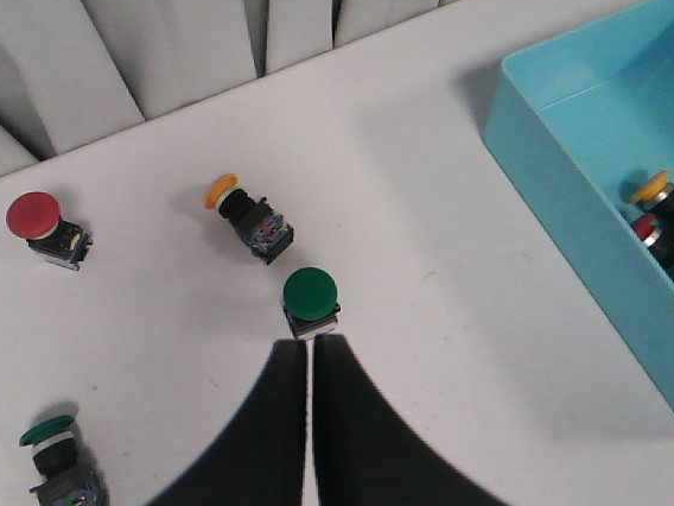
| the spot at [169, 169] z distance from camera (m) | 0.536 |
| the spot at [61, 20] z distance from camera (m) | 0.402 |
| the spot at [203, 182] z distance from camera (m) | 0.531 |
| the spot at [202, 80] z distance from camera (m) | 0.541 |
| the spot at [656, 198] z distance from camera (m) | 0.490 |
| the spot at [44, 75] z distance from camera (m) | 0.438 |
